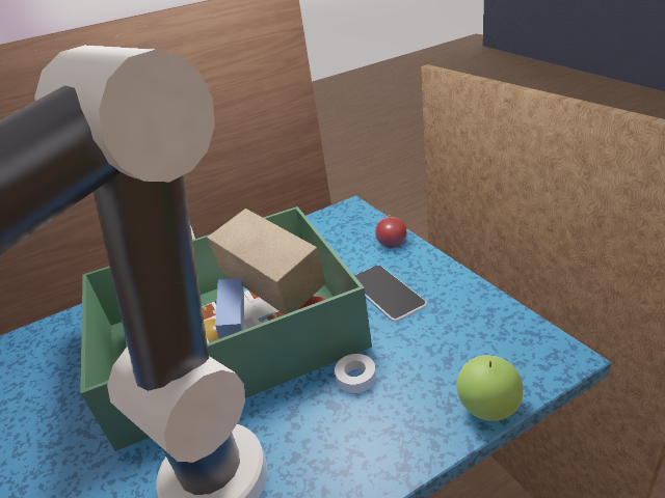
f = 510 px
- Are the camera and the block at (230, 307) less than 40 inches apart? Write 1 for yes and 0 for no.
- 1
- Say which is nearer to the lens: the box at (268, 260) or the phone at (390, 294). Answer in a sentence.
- The box is in front.
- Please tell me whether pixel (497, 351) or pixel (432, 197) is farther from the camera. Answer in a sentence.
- I think pixel (432, 197).
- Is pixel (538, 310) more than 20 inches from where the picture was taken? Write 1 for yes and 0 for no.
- 1
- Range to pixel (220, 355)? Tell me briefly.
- 27.8 inches or so.
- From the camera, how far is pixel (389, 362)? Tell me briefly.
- Estimated at 30.8 inches.
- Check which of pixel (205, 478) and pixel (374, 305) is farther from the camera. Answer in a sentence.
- That would be pixel (374, 305).
